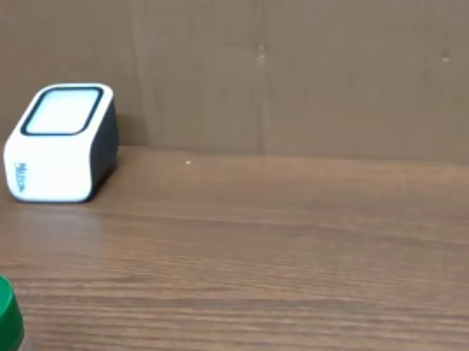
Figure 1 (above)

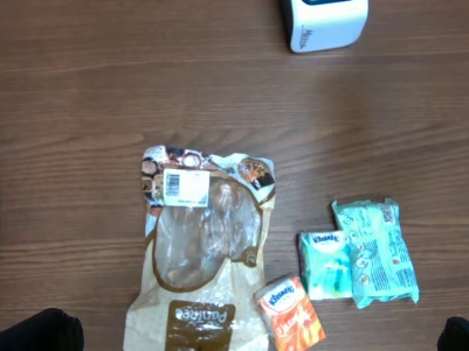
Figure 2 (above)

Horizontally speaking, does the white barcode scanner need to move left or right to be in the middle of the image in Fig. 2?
left
